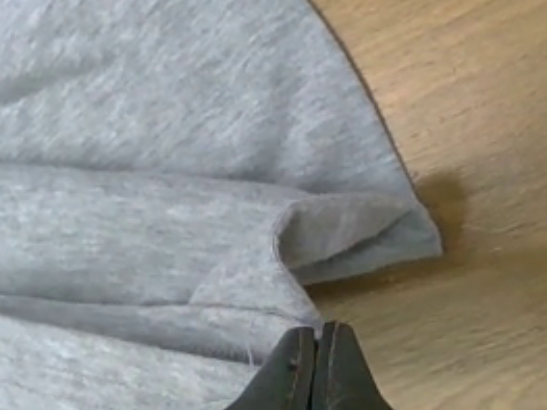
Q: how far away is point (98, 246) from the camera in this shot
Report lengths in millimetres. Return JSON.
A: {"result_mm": 233}
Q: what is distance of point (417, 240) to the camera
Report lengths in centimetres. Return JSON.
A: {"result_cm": 20.3}
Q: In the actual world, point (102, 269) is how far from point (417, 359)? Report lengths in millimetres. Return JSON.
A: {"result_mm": 91}
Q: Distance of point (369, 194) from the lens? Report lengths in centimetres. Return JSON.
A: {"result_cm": 21.2}
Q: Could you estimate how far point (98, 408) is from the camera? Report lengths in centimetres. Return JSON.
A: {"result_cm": 24.6}
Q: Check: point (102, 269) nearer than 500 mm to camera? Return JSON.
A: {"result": true}
